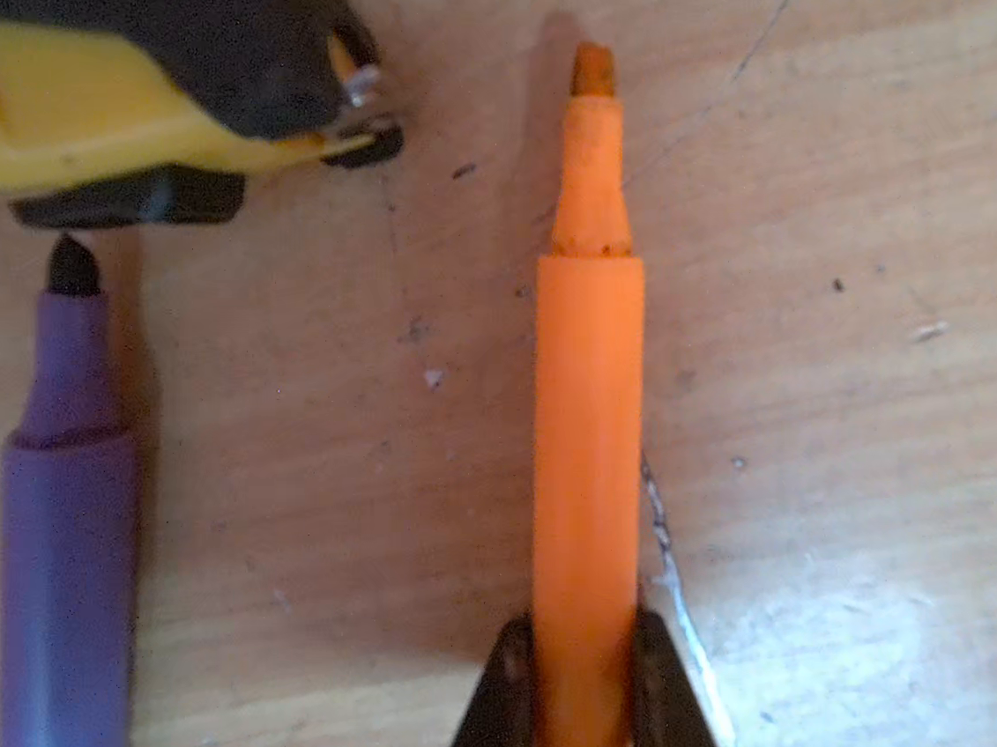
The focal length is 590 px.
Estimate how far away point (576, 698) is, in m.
0.082
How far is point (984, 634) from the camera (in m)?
0.097
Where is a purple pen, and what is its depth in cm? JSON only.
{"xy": [68, 459], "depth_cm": 8.4}
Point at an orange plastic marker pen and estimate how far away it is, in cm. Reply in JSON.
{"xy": [591, 291], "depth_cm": 7.6}
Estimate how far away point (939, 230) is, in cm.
8.9
